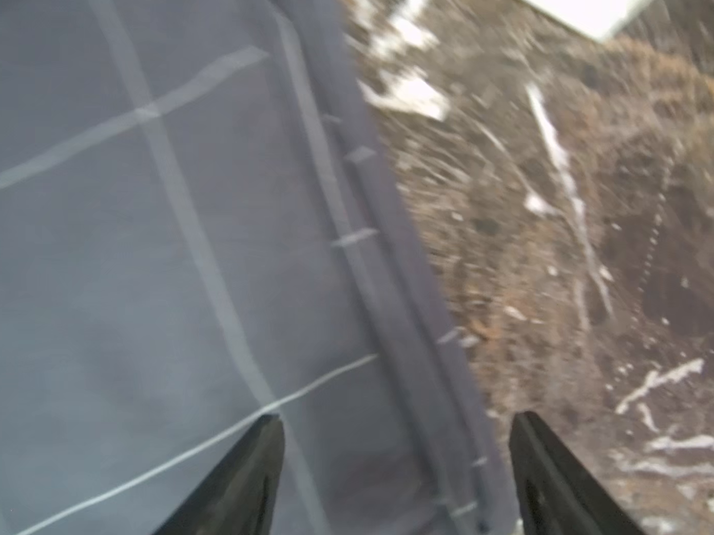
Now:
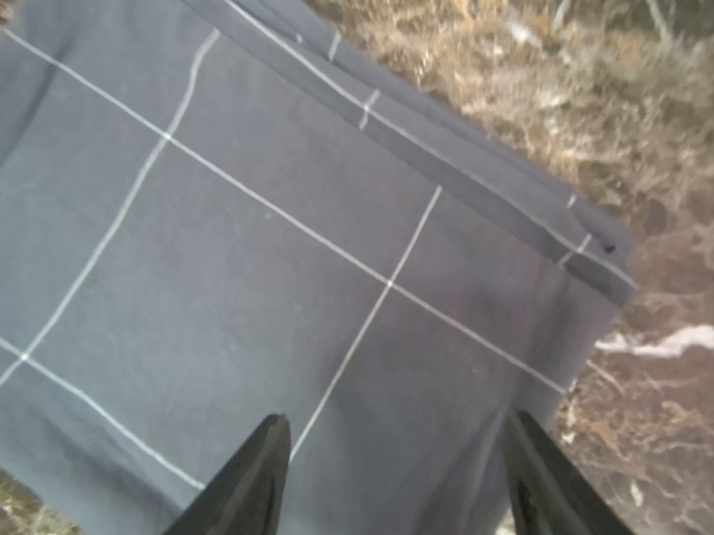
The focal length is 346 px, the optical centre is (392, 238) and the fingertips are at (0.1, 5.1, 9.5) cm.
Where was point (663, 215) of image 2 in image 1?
out of view
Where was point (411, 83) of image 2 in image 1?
[660, 173]
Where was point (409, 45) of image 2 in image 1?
[663, 130]
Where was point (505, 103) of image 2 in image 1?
out of view
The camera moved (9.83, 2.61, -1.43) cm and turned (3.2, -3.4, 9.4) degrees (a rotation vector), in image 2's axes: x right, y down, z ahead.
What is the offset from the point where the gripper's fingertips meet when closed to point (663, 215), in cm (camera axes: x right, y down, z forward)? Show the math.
Same point in image 1: out of view, so can't triangulate
Estimated depth ≈ 13.5 cm
Right of the camera = (x - centre x) × depth / focal length = (663 - 392) × 13.5 / 346 = 10.6 cm
Down from the camera = (y - centre y) × depth / focal length = (215 - 238) × 13.5 / 346 = -0.9 cm
From the fingertips = (right, down, depth) - fingertips = (10.6, -0.9, 13.5) - (0.1, 5.1, 9.5) = (10.5, -6.0, 4.0) cm
If I closed now, would that point be between the fingertips? no
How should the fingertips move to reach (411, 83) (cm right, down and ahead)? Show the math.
Same point in image 1: (660, 173)
Lens distortion: small
Without the rotation = (660, 173) rotated by (-3.2, 3.4, -9.4) degrees = (677, 144)
Disparity in x = 677 - 411 = 266 px
Pixels from centre = 677 - 392 = 285 px
Depth = (focal length × move right - pixels from centre × move ahead) / disparity = (346 × 9.83 - 285 × (-1.43)) / 266 = (3401.18 - (-407.55)) / 266 = 3808.73 / 266 = 14.3 cm
Right of the camera ≈ 0.8 cm
Down from the camera ≈ -6.0 cm
From the fingertips = (right, down, depth) - fingertips = (0.8, -6.0, 14.3) - (0.1, 5.1, 9.5) = (0.7, -11.1, 4.8) cm
If I closed now, would that point be between the fingertips? no
